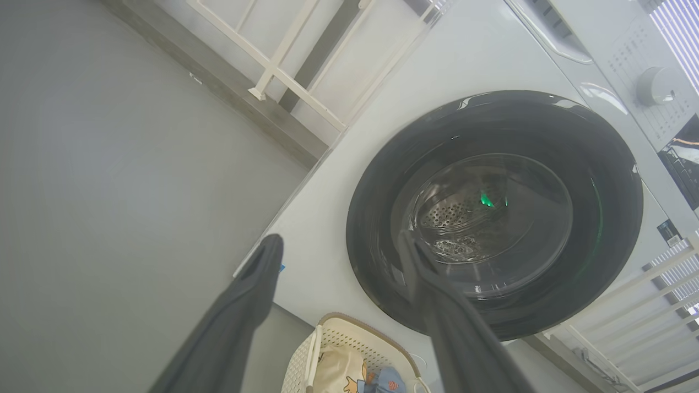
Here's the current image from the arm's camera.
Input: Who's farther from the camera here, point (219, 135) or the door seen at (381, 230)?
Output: The more distant is point (219, 135).
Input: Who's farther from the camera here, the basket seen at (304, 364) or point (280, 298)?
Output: The more distant is point (280, 298).
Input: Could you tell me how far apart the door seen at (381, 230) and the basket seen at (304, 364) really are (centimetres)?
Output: Roughly 28.0 centimetres.
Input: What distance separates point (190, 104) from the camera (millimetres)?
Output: Around 1043 millimetres.
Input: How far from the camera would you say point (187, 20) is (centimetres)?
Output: The depth is 125.1 centimetres.
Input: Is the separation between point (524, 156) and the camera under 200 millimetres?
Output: no
